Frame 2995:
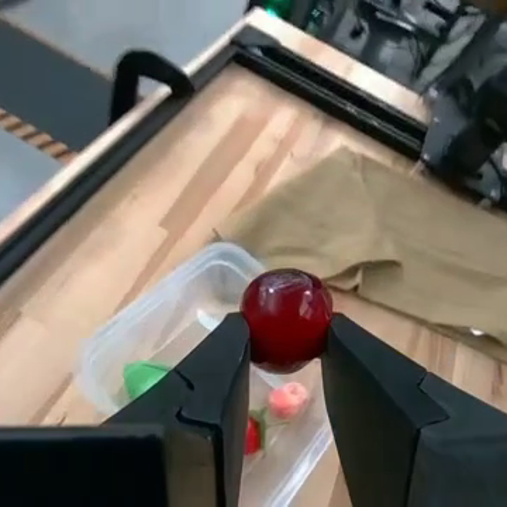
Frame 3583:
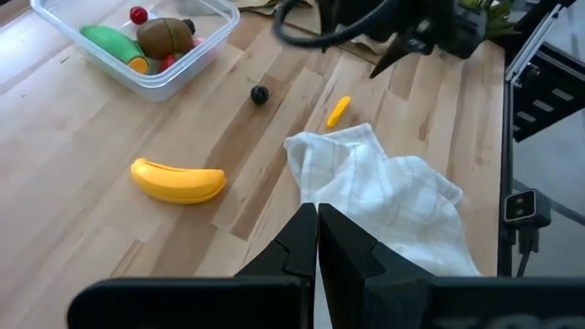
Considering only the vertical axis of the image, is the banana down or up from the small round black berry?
Down
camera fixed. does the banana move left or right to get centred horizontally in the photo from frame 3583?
Right
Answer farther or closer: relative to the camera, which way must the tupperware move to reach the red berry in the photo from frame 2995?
Closer
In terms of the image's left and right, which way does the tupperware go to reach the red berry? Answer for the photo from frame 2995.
Right
